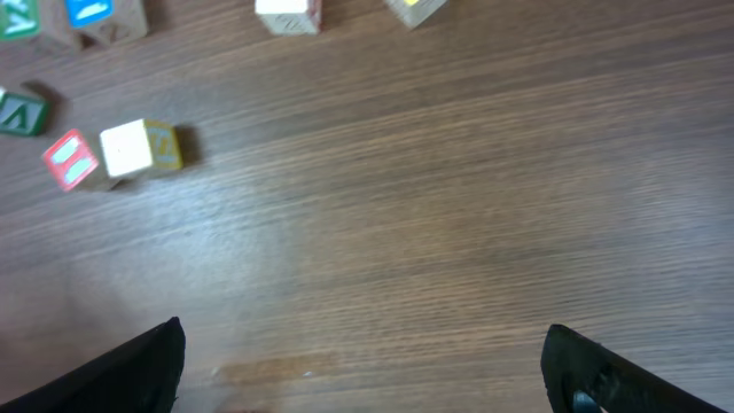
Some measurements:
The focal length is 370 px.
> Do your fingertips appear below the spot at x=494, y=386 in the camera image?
No
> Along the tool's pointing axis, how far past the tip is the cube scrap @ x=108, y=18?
7.2 in
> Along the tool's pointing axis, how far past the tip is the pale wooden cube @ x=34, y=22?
7.4 in
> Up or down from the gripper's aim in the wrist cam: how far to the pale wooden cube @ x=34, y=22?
3.1 in up
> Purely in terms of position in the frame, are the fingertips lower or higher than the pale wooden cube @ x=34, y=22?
Lower
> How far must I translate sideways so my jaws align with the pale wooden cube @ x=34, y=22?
8.2 in to the left
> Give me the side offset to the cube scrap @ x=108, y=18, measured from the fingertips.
6.3 in to the left
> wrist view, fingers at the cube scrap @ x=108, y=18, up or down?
Up
